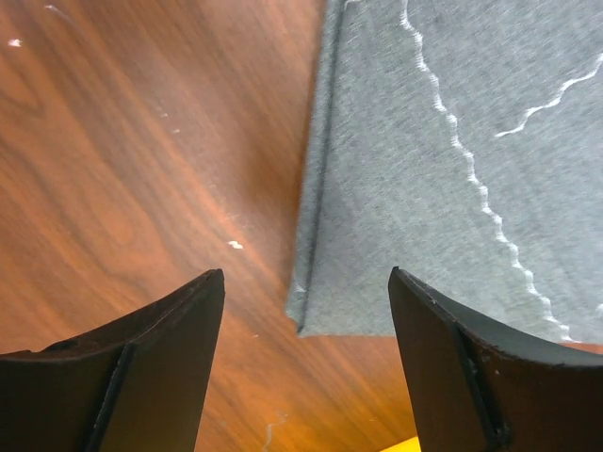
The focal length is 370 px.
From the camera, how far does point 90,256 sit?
0.739 feet

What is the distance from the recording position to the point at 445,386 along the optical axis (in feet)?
0.31

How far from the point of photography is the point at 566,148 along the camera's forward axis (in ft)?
0.71

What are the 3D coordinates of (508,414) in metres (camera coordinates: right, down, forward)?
(0.035, 0.032, 0.065)

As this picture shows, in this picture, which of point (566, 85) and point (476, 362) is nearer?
point (476, 362)

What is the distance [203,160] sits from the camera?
20.9 cm

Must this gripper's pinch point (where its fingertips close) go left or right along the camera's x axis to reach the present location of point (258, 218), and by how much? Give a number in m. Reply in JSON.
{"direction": "left", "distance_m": 0.029}

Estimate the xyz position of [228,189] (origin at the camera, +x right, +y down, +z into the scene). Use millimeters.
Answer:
(-47, -25, 216)

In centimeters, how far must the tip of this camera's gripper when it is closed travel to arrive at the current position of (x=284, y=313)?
10.7

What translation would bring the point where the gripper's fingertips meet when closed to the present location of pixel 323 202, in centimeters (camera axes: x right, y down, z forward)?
(1.0, -3.4, 6.1)

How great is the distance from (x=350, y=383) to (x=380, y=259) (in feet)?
0.33

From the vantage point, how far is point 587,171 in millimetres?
223

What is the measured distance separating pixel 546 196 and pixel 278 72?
17.8cm

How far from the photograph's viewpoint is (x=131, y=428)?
0.07 metres

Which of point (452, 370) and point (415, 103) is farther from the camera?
point (415, 103)

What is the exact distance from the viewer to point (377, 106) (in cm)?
20.1

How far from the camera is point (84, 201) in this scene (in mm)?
213

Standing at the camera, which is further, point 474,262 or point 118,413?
point 474,262

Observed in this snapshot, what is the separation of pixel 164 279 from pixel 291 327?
89mm

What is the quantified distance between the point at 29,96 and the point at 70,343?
0.18 metres

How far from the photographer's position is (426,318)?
0.11 metres

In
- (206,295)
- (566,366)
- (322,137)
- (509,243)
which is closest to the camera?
(566,366)

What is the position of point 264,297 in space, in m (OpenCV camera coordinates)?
(-0.029, 0.042, 0.242)

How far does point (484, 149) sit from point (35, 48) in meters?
0.25

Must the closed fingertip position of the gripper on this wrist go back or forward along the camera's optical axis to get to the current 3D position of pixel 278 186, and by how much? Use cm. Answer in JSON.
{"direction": "forward", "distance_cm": 6.8}

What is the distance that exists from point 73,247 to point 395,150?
200 millimetres

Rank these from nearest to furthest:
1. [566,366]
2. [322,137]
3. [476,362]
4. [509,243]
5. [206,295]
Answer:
1. [566,366]
2. [476,362]
3. [206,295]
4. [322,137]
5. [509,243]
